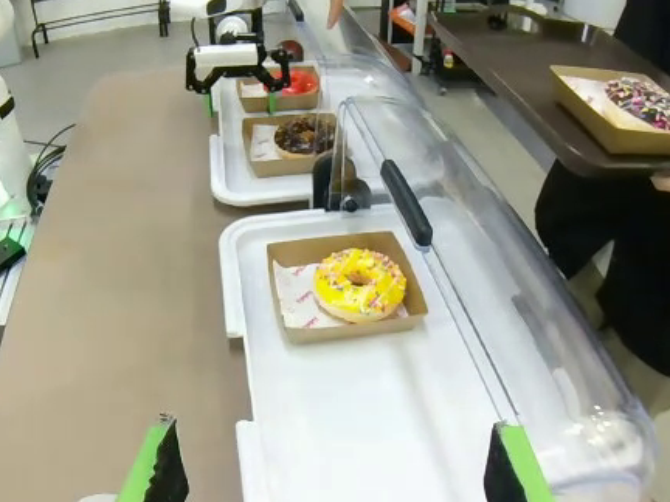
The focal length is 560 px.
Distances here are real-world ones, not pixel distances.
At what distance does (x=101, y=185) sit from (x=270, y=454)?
50.1 cm

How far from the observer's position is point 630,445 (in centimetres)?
28.6

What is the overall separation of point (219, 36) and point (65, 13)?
13.276ft

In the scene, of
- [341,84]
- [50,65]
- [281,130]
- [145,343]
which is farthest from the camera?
[50,65]

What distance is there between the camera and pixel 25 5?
363.7cm

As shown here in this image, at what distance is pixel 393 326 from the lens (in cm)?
53.3

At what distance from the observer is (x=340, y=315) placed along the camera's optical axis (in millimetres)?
542

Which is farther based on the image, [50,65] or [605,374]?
[50,65]

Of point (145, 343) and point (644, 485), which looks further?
point (145, 343)

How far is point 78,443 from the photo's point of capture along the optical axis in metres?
0.446

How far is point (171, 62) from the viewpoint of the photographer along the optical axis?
11.021ft

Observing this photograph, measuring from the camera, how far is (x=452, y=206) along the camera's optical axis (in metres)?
0.409

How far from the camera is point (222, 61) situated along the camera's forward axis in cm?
66.0

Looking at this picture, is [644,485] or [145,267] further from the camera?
[145,267]

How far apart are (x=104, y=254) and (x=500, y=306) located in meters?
0.491

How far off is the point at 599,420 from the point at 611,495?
4.8 cm

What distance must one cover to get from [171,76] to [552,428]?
1.013m

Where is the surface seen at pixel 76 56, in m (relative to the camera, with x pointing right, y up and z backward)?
(-1.820, 1.412, -3.563)

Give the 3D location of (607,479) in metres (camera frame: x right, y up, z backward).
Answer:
(0.155, -0.126, -0.273)

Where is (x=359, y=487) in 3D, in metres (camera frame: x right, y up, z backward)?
(0.020, -0.188, -0.421)

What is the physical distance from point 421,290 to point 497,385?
264 millimetres

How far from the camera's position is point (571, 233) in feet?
2.624

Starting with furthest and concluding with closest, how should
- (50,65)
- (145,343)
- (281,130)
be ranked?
(50,65) > (281,130) > (145,343)
